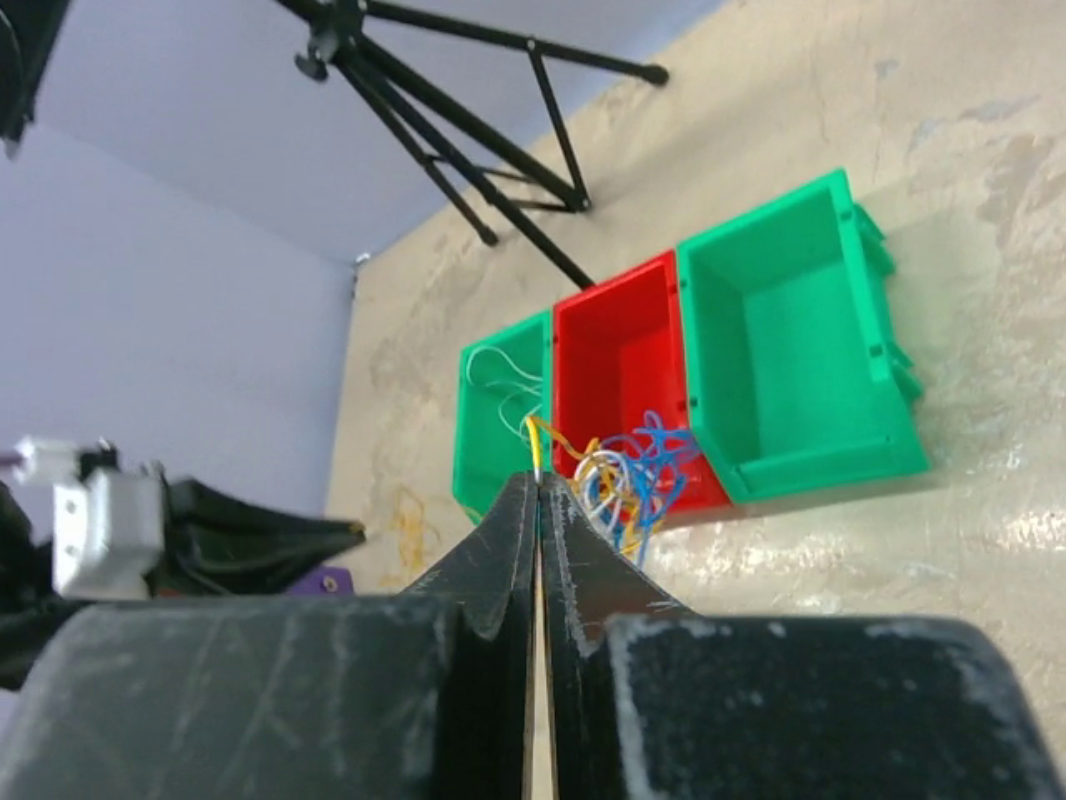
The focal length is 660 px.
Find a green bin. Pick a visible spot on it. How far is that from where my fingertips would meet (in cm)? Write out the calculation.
Where the fingertips would meet: at (540, 489), depth ≈ 14.9 cm
Green bin: at (805, 387), depth ≈ 45.3 cm
Ahead = object depth − fingertip depth = 45.3 − 14.9 = 30.4 cm
Right of the fingertips ≈ 18.1 cm
Down from the fingertips ≈ -3.4 cm
Distance = √(ahead² + right² + down²) = √(30.4² + 18.1² + (-3.4)²) = 35.5 cm
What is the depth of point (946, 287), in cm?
40.8
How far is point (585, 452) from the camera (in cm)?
49.2
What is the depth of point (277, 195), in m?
0.943
